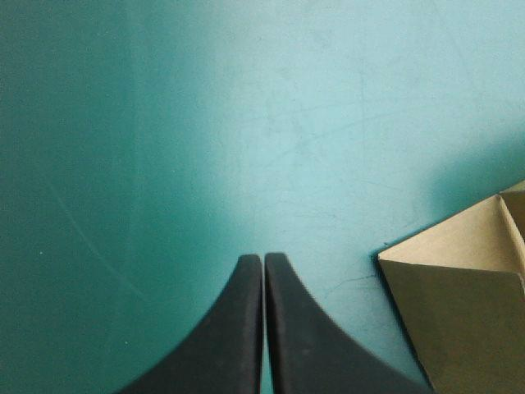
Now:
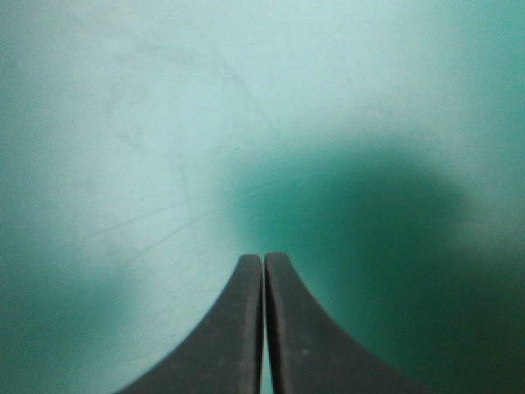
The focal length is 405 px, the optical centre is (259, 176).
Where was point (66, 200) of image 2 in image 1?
[269, 77]
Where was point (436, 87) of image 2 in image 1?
out of view
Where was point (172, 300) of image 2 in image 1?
[338, 178]
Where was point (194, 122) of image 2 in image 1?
[385, 25]
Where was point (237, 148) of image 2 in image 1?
[422, 55]
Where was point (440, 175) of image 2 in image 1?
out of view
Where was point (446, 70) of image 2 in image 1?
out of view
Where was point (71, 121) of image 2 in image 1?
[282, 11]
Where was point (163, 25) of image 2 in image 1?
out of view
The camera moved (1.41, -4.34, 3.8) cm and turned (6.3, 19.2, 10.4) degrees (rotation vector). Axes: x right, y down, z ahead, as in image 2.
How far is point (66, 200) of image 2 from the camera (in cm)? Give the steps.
Same point in image 1: (269, 77)
Lens distortion: small
Corrected for the turn = (269, 77) rotated by (-6.3, -19.2, -10.4) degrees = (116, 132)
Shift in y = 132 - 200 = -68 px
Pixels from centre = 132 - 176 = -44 px
Depth = (focal length · move down - pixels from centre · move ahead) / shift = (405 · (-4.34) - (-44) · 3.8) / (-68) = (-1757.7 - (-167.2)) / (-68) = -1590.5 / (-68) = 23.4 cm
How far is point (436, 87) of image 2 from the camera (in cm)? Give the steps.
Same point in image 1: out of view, so can't triangulate
Depth ≈ 38.5 cm
